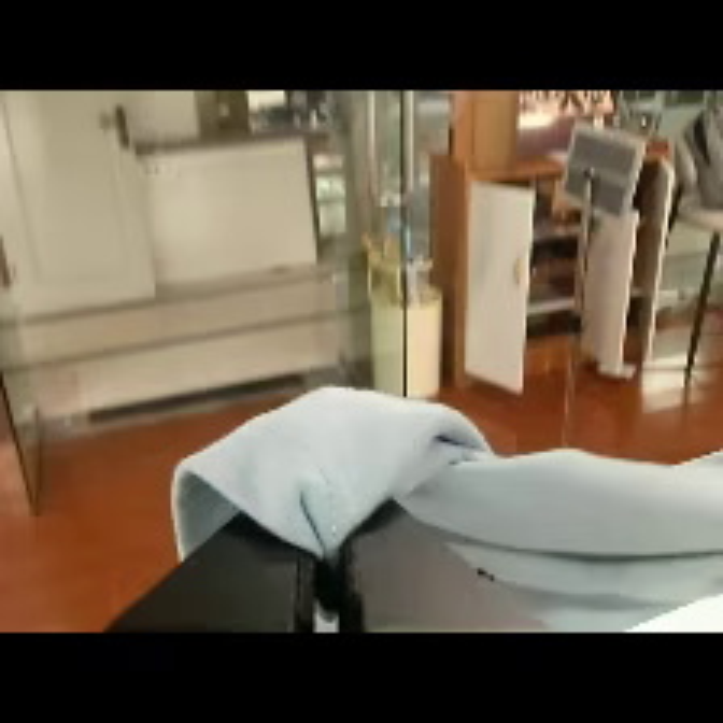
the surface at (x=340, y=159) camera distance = 5.1 feet
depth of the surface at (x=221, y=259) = 5.1 feet
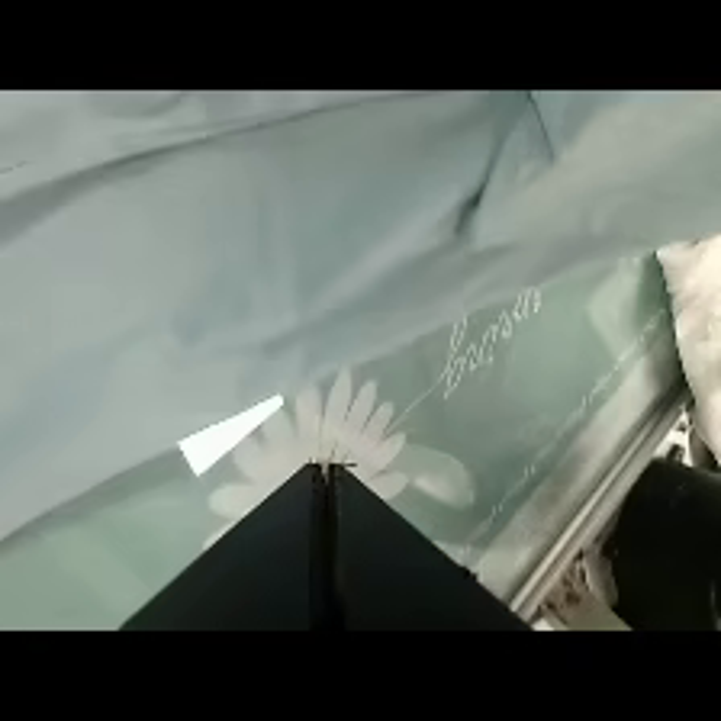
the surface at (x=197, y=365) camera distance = 1.0 feet
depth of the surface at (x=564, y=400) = 1.6 feet
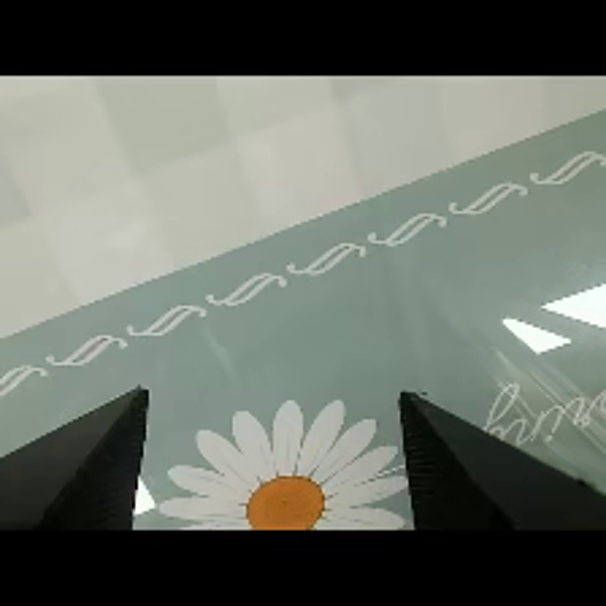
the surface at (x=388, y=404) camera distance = 1.0 feet
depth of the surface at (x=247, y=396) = 0.9 feet
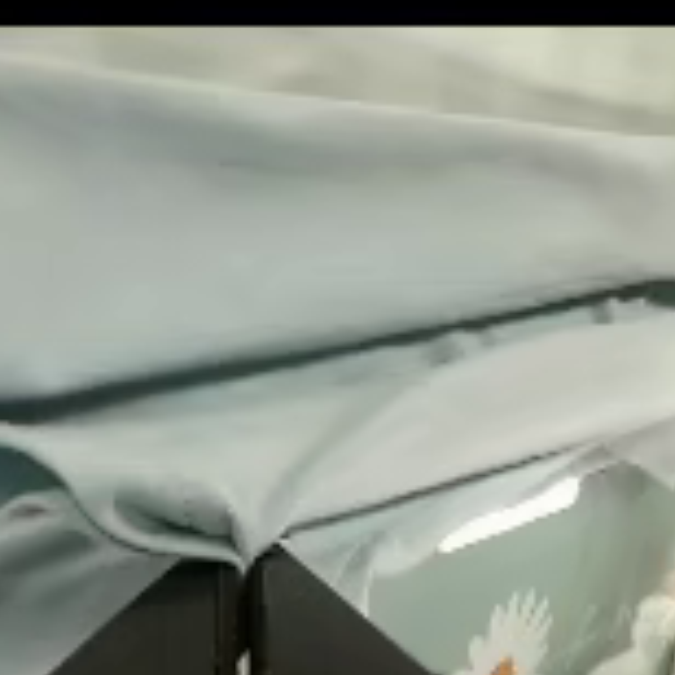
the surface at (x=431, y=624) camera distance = 1.6 feet
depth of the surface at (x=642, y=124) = 1.7 feet
